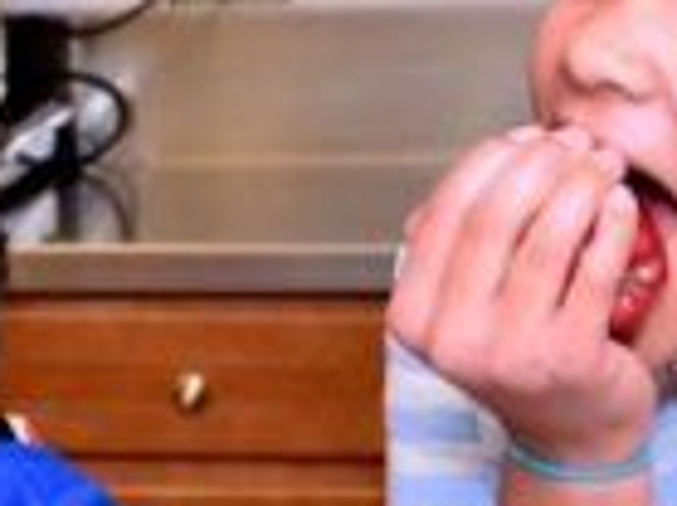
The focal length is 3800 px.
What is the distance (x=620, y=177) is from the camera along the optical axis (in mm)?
1272

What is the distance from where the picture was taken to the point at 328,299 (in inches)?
128

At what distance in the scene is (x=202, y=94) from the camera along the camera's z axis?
153 inches

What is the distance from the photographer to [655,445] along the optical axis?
1.46 meters

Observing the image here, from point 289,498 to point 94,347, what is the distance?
21cm

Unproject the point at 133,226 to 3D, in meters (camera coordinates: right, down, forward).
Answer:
(-0.19, -0.02, 3.48)

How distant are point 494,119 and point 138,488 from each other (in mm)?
716

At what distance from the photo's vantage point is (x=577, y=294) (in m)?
1.21

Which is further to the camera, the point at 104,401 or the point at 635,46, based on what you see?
the point at 104,401

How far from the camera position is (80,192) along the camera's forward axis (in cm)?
370

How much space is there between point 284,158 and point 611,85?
8.52ft

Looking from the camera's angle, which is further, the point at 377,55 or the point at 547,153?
the point at 377,55

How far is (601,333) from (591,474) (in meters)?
0.07

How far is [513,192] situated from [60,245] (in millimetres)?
2143

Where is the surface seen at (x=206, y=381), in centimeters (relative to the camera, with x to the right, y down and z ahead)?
(-11, 11, 328)

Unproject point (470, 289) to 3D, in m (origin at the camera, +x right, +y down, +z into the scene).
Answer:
(0.04, 0.01, 1.21)

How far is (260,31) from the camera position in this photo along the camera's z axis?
12.7ft

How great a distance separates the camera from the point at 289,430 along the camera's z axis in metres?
3.29

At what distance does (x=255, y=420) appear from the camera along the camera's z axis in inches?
130

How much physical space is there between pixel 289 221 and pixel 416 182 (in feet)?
0.85
